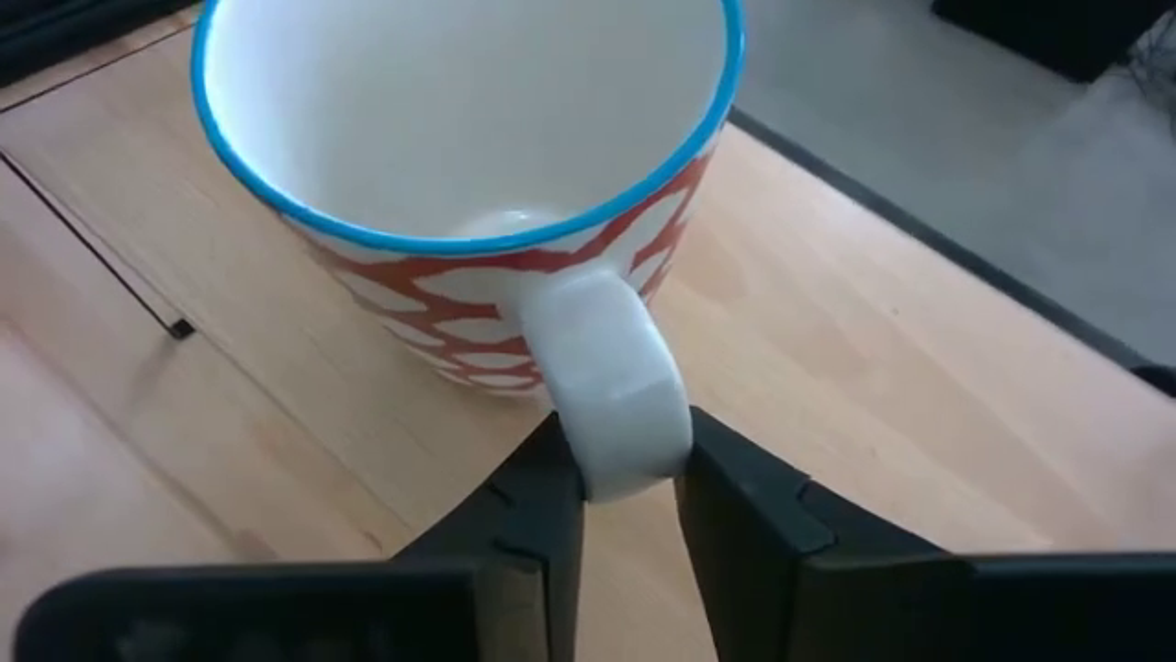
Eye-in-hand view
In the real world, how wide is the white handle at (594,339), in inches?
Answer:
0.7
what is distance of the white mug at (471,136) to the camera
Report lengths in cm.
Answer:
14.6
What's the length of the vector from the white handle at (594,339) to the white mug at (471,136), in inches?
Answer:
3.2
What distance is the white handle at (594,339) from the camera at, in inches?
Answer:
3.5
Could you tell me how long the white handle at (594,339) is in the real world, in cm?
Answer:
3.3
